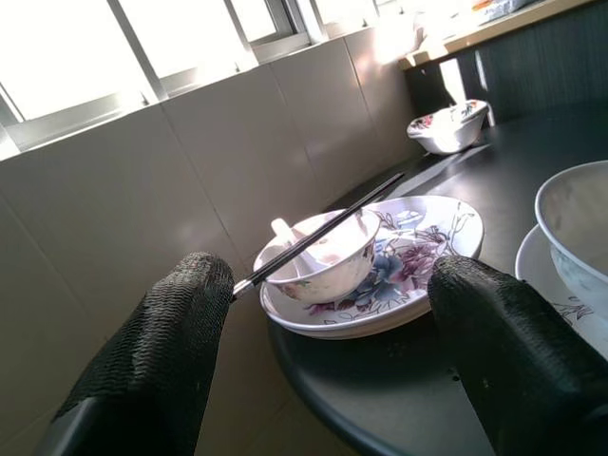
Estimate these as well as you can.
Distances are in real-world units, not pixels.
The direct distance between the point at (530,44) and the point at (332,114) works out to 34.7 cm.
For the point at (182,163) versus the point at (332,114), closer to the camera is the point at (182,163).
The point at (594,225) sits 22.5 cm from the camera.
